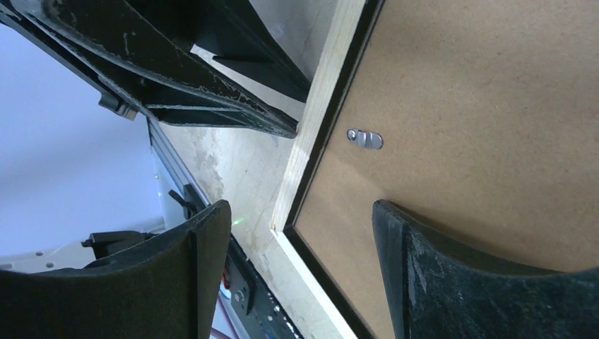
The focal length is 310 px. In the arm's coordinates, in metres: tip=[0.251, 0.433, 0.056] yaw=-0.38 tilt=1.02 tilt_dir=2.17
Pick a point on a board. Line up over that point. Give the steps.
Board: at (494, 106)
Going straight down, the gripper lands at: (350, 188)
Gap right in the picture ~ 0.062 m
Gap up in the picture ~ 0.054 m
Picture right, in the arm's axes = (cos(yaw), sin(yaw)) = (cos(-0.38), sin(-0.38)) = (0.929, -0.371)
Picture up, in the arm's axes = (-sin(yaw), cos(yaw)) = (0.371, 0.929)
Move = gap right * picture right + gap up * picture up = 0.062 * (0.929, -0.371) + 0.054 * (0.371, 0.929) = (0.078, 0.027) m
Goal = tip + move = (0.251, 0.433) + (0.078, 0.027) = (0.329, 0.460) m
Distance to move = sqrt(0.078**2 + 0.027**2) = 0.083 m
Lined up before moving (within 0.02 m)? 0.083 >= 0.02, so no
